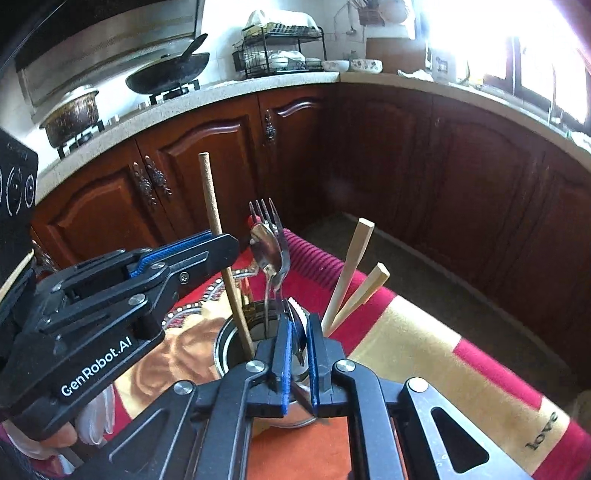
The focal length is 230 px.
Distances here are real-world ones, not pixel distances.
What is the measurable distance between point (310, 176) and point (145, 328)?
0.97 metres

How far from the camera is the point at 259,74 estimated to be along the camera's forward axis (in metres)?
0.97

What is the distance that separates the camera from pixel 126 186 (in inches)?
20.01

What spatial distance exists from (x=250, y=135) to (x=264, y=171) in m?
0.15

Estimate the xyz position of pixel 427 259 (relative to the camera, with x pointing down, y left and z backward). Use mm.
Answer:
(80, -613, -956)

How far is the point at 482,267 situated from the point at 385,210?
0.51 m

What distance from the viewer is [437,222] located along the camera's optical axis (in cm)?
81.1

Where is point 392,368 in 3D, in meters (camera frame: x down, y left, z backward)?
(0.138, -0.107, -0.210)

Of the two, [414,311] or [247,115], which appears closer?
[414,311]

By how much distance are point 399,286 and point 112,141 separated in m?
1.11

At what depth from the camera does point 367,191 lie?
1.03m

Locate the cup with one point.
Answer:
(225,345)

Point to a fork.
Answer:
(265, 214)

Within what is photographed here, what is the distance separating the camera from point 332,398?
0.206 ft

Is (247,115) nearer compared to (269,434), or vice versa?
(269,434)

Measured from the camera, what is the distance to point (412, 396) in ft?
0.18

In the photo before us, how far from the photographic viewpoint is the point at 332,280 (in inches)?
11.29

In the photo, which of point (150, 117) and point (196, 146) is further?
point (196, 146)

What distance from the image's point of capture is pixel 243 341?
0.17m

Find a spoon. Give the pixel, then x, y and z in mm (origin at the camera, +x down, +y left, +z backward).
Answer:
(269, 254), at (11, 19, -166)

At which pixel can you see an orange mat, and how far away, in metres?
(312,446), 0.173 metres

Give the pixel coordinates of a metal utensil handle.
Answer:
(296, 335)
